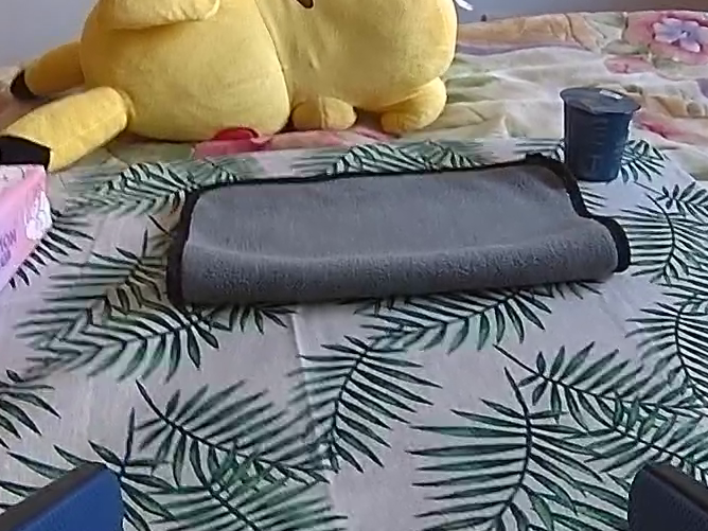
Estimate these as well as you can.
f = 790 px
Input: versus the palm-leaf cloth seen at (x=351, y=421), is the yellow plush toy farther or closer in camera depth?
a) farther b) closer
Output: a
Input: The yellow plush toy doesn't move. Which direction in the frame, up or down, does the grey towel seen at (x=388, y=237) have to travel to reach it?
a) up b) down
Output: a
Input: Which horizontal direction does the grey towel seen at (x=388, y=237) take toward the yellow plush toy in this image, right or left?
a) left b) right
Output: a
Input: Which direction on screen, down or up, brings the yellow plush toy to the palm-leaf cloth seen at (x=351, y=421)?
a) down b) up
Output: a
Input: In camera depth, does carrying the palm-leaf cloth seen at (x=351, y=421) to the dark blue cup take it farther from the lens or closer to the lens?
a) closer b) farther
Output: b
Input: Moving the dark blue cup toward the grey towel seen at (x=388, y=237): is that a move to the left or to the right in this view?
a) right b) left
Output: b
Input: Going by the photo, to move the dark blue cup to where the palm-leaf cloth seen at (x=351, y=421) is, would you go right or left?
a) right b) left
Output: b
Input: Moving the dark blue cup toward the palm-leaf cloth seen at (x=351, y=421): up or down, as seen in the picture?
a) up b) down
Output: b
